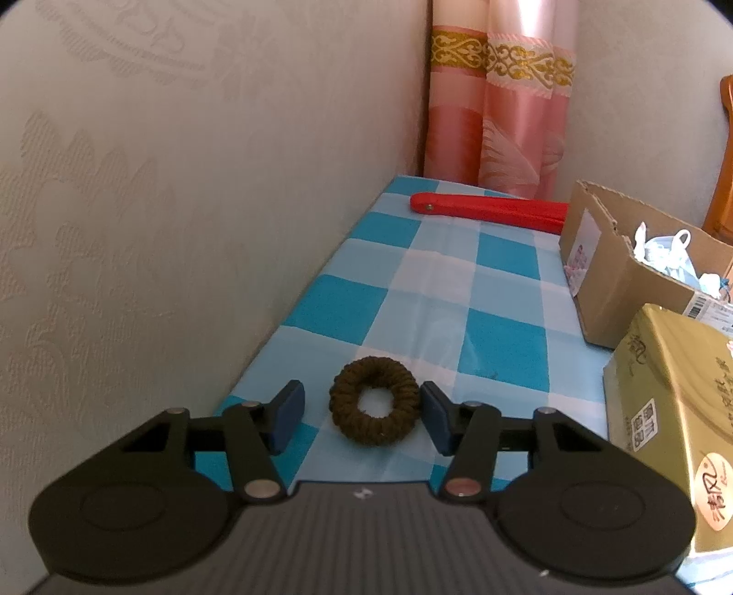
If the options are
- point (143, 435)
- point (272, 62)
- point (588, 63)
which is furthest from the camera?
point (588, 63)

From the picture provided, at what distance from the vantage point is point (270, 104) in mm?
141

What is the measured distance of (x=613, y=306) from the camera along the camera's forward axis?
16.7cm

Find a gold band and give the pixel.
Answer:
[523, 63]

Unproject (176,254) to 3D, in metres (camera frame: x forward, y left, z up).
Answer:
(0.116, 0.071, 0.020)

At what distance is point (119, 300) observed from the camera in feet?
0.30

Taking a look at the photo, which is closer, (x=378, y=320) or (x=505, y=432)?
(x=505, y=432)

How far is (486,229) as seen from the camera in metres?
0.31

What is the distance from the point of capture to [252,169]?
0.15 metres

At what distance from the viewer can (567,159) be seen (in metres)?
0.84

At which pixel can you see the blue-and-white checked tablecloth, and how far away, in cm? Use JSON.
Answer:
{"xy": [439, 284], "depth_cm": 24.0}

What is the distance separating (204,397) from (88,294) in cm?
8.5

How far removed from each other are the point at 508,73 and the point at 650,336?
0.39 metres

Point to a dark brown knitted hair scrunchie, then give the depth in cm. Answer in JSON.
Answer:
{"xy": [374, 401], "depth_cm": 16.4}

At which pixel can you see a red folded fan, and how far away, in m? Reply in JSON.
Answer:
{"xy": [490, 211], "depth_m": 0.314}

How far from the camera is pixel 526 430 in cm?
8.8

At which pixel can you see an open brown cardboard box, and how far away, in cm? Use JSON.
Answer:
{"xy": [609, 274], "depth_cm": 17.1}

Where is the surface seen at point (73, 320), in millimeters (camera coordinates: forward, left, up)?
(76, 87, -4)

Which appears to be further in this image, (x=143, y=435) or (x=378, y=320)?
(x=378, y=320)

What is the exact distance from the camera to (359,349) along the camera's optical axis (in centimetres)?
19.3

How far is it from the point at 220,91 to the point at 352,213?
19.0cm

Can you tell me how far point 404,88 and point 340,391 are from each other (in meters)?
0.37

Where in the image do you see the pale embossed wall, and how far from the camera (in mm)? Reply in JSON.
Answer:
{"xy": [160, 206], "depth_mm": 101}
